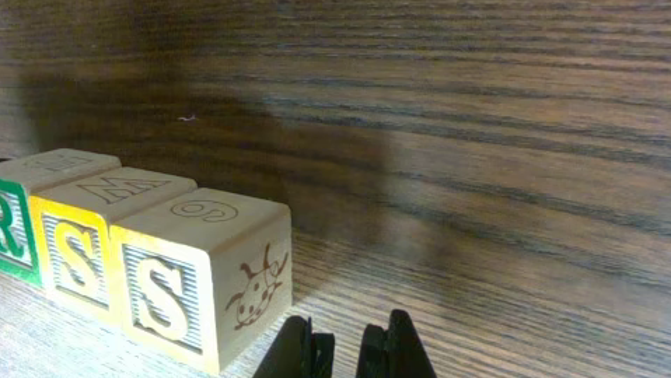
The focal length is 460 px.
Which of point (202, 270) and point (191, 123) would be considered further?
point (191, 123)

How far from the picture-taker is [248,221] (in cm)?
9.9

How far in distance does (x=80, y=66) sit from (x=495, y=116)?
12.1 cm

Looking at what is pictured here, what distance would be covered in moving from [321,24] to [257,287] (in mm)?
59

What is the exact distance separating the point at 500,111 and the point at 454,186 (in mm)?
18

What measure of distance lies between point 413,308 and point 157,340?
0.058 m

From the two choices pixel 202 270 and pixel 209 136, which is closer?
pixel 202 270

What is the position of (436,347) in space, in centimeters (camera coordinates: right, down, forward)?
(2.3, 3.7, 10.7)

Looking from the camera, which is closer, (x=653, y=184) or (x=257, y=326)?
(x=653, y=184)

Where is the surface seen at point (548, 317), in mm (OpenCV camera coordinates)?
(43, 26, 94)

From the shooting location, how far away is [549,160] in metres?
0.085

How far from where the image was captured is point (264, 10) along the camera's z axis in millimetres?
102

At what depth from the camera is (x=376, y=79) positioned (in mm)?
95

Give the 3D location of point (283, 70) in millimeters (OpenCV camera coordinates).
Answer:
(-12, -27, 104)

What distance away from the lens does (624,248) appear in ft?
0.275

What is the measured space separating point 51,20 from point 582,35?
5.70 inches

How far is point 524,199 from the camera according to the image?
0.089m

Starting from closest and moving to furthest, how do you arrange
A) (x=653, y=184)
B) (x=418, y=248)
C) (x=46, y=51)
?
(x=653, y=184), (x=418, y=248), (x=46, y=51)

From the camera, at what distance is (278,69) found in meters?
0.105

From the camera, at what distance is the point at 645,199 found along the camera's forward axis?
8.0 centimetres

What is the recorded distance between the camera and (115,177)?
0.121 m

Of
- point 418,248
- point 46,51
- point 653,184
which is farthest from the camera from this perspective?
point 46,51
